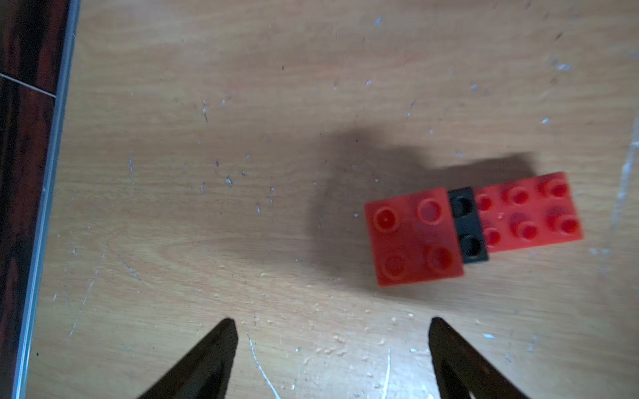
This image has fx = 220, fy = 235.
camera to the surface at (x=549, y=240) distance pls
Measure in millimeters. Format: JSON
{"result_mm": 106}
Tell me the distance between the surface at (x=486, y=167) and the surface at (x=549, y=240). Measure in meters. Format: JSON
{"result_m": 0.046}
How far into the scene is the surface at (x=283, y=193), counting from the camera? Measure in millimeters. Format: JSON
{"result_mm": 161}
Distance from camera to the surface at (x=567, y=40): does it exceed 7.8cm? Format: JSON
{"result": true}
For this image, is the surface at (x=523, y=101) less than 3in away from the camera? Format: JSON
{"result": false}
